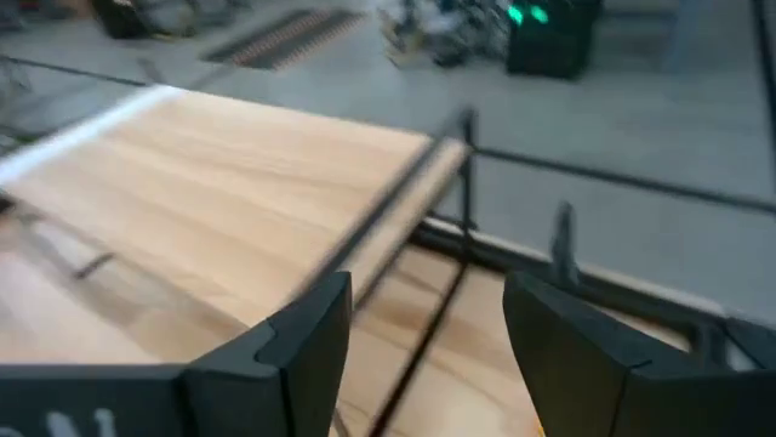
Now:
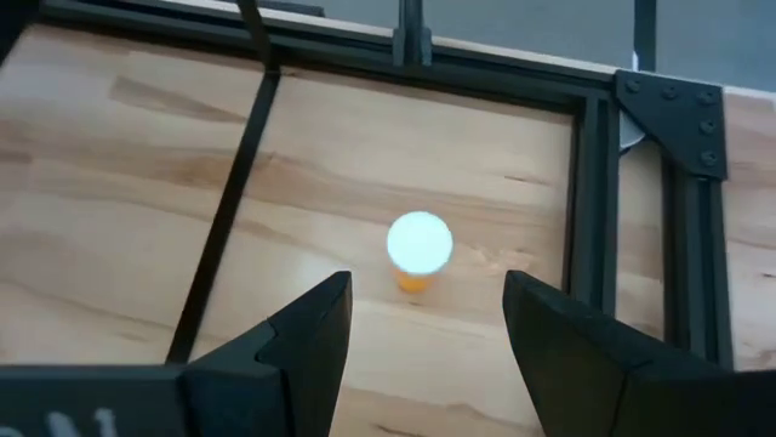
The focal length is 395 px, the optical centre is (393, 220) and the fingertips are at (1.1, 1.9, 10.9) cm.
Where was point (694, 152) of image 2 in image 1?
out of view
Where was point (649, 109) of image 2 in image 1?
[757, 346]
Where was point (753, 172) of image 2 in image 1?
out of view
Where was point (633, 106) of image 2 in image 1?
[743, 341]
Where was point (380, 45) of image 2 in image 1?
[540, 263]
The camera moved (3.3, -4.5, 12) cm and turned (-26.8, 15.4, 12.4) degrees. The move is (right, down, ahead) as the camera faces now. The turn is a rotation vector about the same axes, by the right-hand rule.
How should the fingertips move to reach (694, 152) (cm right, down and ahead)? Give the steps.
Same point in image 1: out of view, so can't triangulate
Depth by eye ~ 21.0 cm
Right of the camera ~ 16.2 cm
Down from the camera ~ -3.7 cm
Offset = (right, down, depth) - fingertips = (16.2, -3.7, 21.0) - (1.1, 1.9, 10.9) = (15.1, -5.6, 10.1) cm
If I closed now, would that point be between the fingertips? no
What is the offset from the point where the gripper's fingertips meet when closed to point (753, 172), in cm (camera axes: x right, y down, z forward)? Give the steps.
Same point in image 1: out of view, so can't triangulate
Depth by eye ~ 22.1 cm
Right of the camera ~ 20.4 cm
Down from the camera ~ -2.7 cm
Offset = (right, down, depth) - fingertips = (20.4, -2.7, 22.1) - (1.1, 1.9, 10.9) = (19.3, -4.6, 11.2) cm
If I closed now, would that point be between the fingertips? no
